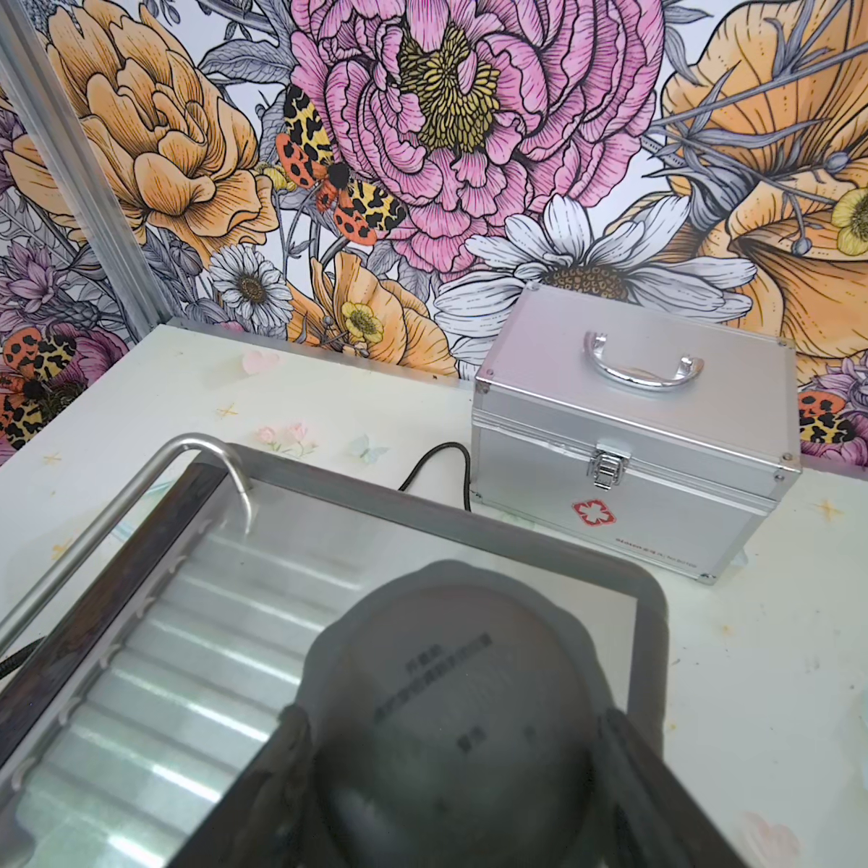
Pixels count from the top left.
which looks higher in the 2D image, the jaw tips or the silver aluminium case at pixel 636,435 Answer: the silver aluminium case at pixel 636,435
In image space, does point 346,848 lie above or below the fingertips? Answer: below
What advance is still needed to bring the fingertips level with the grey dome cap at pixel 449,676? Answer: 0.006 m
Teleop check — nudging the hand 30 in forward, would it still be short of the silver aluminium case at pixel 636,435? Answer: nope
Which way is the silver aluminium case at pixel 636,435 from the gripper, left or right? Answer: right
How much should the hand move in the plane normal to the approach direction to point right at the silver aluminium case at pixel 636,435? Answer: right: 0.144 m and down: 0.074 m
